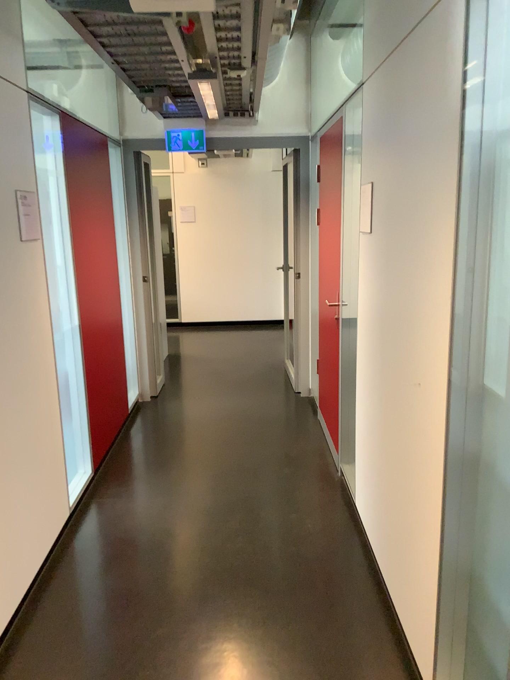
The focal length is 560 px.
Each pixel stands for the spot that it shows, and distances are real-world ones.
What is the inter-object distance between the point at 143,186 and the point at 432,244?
141 inches

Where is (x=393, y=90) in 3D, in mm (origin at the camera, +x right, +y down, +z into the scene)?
(497, -865, 2018)

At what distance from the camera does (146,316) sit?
4918 millimetres

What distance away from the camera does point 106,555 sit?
2.69m

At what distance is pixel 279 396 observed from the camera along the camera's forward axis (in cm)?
489

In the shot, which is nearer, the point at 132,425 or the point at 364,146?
the point at 364,146

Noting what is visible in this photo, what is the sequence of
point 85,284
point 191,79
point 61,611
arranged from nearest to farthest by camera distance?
point 61,611, point 191,79, point 85,284

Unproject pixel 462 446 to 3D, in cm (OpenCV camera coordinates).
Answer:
(59, 32, 159)

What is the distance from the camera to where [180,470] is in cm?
356

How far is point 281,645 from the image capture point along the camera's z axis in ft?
6.95

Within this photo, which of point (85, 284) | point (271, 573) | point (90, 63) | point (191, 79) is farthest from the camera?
point (90, 63)

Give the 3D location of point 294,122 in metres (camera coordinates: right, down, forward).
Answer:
(0.33, -1.68, 4.52)

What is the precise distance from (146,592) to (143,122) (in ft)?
11.7

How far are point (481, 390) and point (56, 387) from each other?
1910 mm

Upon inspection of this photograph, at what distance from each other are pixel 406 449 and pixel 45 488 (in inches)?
63.5

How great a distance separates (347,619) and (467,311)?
1.42 metres

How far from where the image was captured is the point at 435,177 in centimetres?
161

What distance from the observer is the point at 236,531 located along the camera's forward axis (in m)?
2.87

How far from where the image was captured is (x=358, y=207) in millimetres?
2797

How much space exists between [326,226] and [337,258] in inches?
20.8

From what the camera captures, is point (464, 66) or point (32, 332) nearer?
point (464, 66)

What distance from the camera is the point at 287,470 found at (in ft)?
11.6

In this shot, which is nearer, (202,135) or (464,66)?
(464,66)
